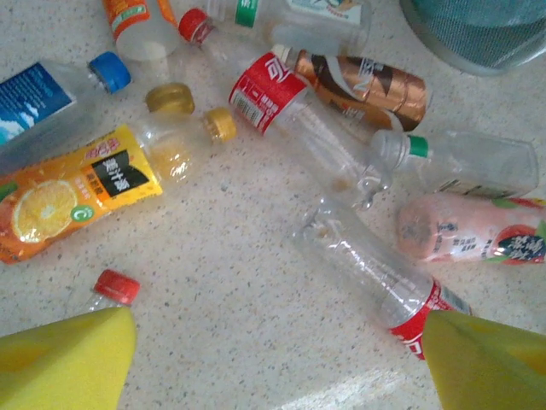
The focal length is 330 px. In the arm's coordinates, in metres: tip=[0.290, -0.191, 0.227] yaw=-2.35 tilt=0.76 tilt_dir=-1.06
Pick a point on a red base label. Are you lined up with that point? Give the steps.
Red base label: at (415, 325)
Spot straight below the gripper: (217, 301)
Gap right in the picture ≈ 0.160 m
Gap up in the picture ≈ -0.019 m
Picture right, in the arm's axes = (cos(yaw), sin(yaw)) = (cos(-2.35), sin(-2.35)) = (-0.703, -0.711)
Picture up, in the arm's axes = (-sin(yaw), cos(yaw)) = (0.711, -0.703)
Move = gap right × picture right + gap up × picture up = 0.160 × (-0.703, -0.711) + (-0.019) × (0.711, -0.703) = (-0.126, -0.100) m
Target = tip + move = (0.290, -0.191) + (-0.126, -0.100) = (0.164, -0.291) m
Distance to move = √((-0.126)² + (-0.100)²) = 0.161 m
Lined up (within 0.02 m)? 0.161 ≥ 0.02, so no
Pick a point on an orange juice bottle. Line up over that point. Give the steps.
Orange juice bottle: at (77, 192)
Spot straight below the gripper: (217, 301)
Gap right in the picture ≈ -0.108 m
Gap up in the picture ≈ 0.076 m
Picture right, in the arm's axes = (cos(yaw), sin(yaw)) = (cos(-2.35), sin(-2.35)) = (-0.703, -0.711)
Picture up, in the arm's axes = (-sin(yaw), cos(yaw)) = (0.711, -0.703)
Move = gap right × picture right + gap up × picture up = -0.108 × (-0.703, -0.711) + 0.076 × (0.711, -0.703) = (0.130, 0.023) m
Target = tip + move = (0.290, -0.191) + (0.130, 0.023) = (0.420, -0.168) m
Distance to move = √(0.130² + 0.023²) = 0.132 m
Already lined up (within 0.02 m)? 0.132 ≥ 0.02, so no
